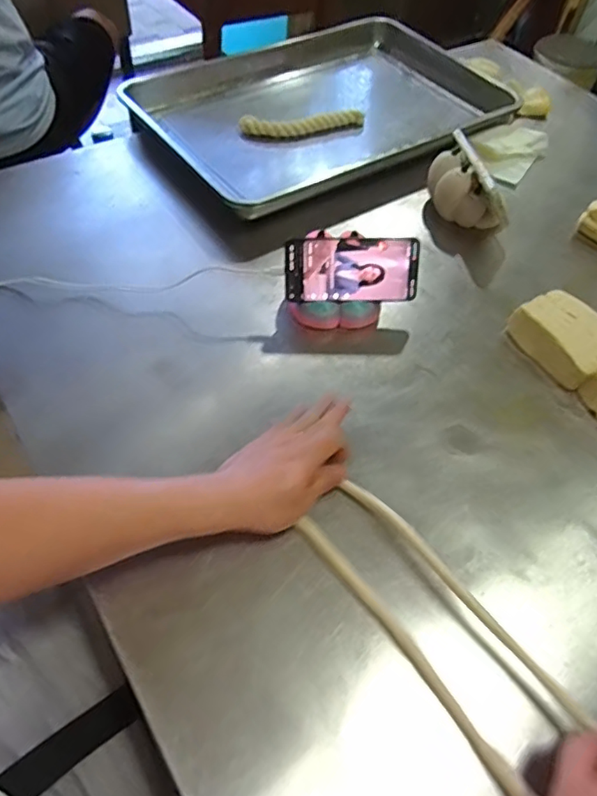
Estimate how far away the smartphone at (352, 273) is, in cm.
65.4
